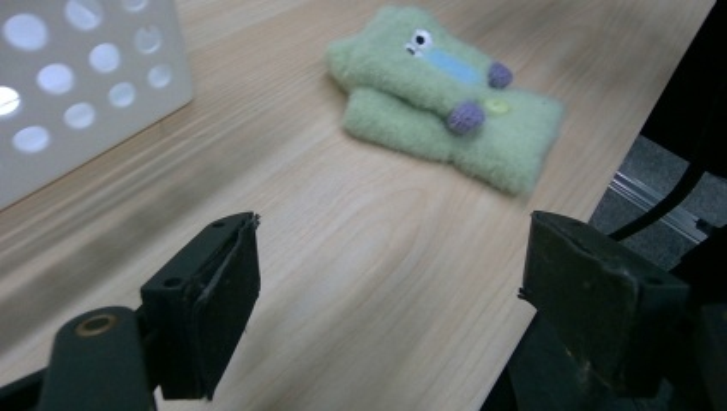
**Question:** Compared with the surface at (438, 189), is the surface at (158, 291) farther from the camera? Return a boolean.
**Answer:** False

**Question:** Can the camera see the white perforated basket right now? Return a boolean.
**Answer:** True

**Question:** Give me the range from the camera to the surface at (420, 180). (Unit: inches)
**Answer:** 6.3

